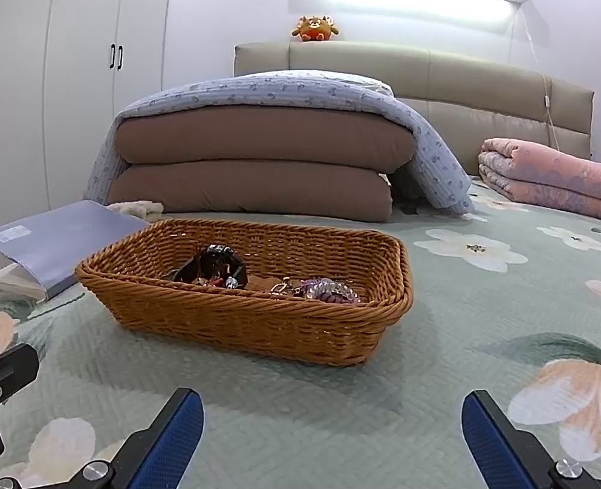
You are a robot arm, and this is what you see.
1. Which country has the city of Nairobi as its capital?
Kenya
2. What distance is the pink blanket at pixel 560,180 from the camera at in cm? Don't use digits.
One hundred seven centimetres
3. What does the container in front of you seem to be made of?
Woven wicker or rattan-like material
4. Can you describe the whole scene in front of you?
I'm looking across a bed with a green floral cover, where a brown woven basket holds a few small items, including something dark and shiny and something purple. Behind it are folded brown bedding under a pale patterned cover and a folded pink blanket to the right. A beige headboard with a small orange-red plush toy on top stands at the back, and there are white cabinet doors on the left.
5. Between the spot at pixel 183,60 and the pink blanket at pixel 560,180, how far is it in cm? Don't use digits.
Two hundred centimetres
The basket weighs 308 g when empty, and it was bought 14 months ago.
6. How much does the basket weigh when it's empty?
308 g
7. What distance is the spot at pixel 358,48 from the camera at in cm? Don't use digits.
One hundred sixty-one centimetres
